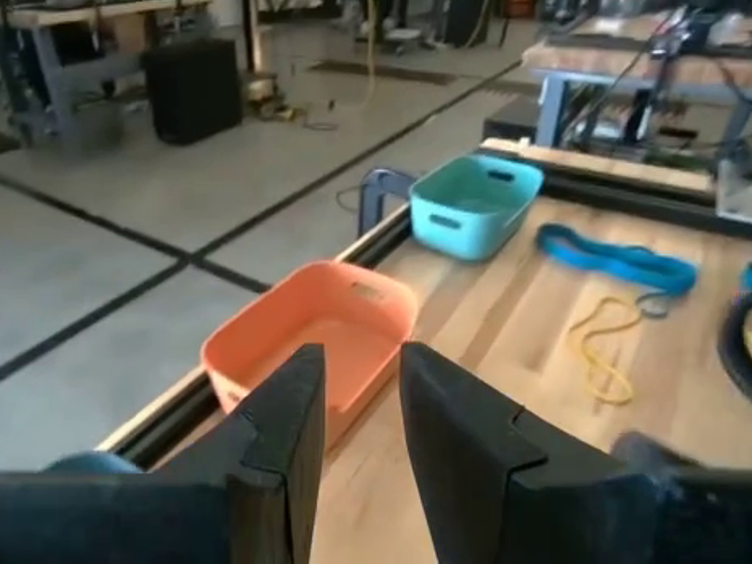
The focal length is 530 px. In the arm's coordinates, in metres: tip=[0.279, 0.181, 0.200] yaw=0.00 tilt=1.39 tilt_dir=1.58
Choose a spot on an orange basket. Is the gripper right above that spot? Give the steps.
Orange basket: at (304, 332)
Where the gripper would land: below the image
Offset right in the image ≈ -0.033 m
Offset up in the image ≈ 0.269 m
Image right, in the arm's axes = (cos(yaw), sin(yaw)) = (cos(0.00), sin(0.00)) = (1.000, 0.000)
Image up, in the arm's axes = (-sin(yaw), cos(yaw)) = (0.000, 1.000)
Move = offset right · image right + offset up · image up = -0.033 · (1.000, 0.000) + 0.269 · (0.000, 1.000) = (-0.033, 0.269) m
Target = tip + move = (0.279, 0.181) + (-0.033, 0.269) = (0.246, 0.450) m
Length of the move = √((-0.033)² + 0.269²) = 0.271 m
Lined up (within 0.02 m)? 0.271 ≥ 0.02, so no
